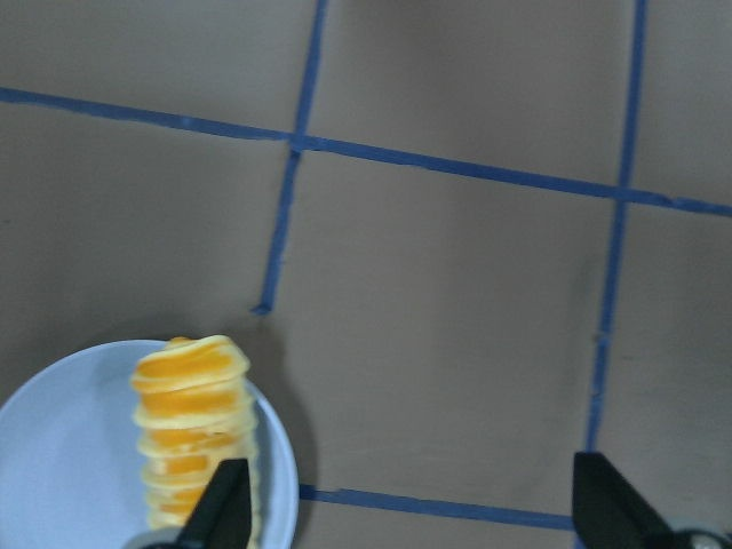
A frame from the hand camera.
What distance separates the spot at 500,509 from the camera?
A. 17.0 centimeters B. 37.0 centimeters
B.
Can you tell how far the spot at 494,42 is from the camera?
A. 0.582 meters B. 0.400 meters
B.
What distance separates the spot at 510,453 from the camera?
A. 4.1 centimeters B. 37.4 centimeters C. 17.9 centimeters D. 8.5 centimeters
B.
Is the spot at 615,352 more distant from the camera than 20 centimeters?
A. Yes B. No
A.
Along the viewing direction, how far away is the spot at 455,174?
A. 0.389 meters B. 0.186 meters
A.
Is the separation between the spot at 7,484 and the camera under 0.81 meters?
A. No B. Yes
B.
